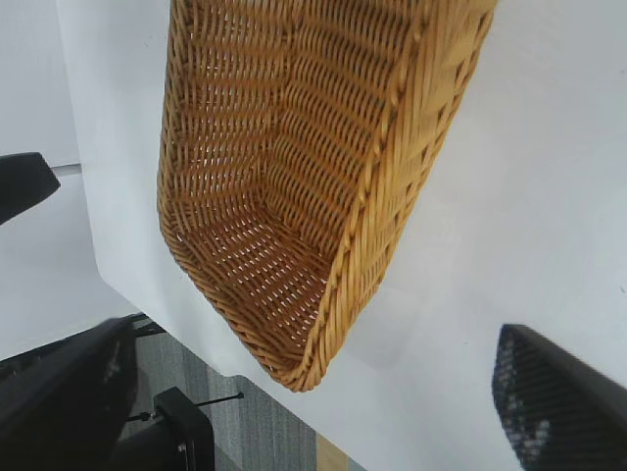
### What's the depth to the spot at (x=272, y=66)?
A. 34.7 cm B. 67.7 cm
A

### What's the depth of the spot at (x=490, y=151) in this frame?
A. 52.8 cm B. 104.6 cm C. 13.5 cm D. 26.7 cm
D

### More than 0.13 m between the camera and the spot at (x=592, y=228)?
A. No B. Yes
B

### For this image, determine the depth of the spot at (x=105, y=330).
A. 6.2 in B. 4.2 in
B

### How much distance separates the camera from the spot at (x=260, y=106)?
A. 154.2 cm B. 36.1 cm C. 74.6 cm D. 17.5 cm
B

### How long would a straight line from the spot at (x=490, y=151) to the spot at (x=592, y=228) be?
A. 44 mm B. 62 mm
B

